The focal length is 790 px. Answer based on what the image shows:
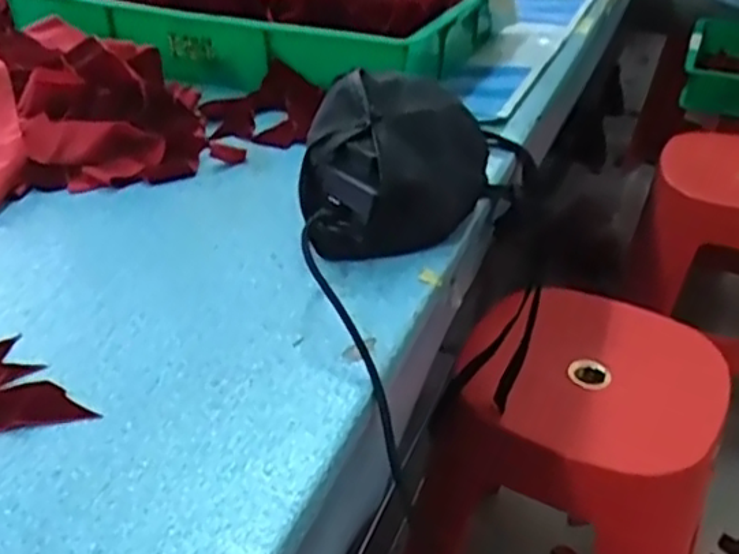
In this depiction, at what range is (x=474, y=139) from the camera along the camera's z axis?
27.80 inches

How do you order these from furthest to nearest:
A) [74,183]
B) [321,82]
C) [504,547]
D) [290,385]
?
1. [504,547]
2. [321,82]
3. [74,183]
4. [290,385]

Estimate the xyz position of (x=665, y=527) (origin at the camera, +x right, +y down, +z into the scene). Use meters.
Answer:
(0.311, 0.263, 0.833)

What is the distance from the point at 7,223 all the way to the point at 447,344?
0.905 m

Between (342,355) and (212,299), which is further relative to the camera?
(212,299)

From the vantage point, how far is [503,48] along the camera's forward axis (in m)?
1.056

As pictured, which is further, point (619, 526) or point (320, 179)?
point (619, 526)

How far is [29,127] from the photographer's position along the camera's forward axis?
0.700 metres

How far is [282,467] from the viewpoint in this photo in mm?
426

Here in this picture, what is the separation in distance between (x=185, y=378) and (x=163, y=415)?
3.2cm

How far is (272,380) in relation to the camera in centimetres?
48.4

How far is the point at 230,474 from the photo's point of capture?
424 mm

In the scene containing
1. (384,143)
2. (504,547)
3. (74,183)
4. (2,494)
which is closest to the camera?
(2,494)

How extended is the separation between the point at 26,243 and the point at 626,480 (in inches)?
23.31

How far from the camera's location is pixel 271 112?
0.817 metres

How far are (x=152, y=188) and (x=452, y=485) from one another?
70.6 cm

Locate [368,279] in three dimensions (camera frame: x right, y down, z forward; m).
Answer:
(-0.001, 0.001, 0.574)

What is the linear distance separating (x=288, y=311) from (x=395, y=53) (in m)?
0.356

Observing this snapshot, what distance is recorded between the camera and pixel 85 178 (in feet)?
2.275

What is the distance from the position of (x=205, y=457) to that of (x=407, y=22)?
600 millimetres

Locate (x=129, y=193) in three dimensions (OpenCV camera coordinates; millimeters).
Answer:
(-207, -72, 683)

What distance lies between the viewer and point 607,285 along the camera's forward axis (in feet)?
5.956

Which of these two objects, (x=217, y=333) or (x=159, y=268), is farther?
(x=159, y=268)
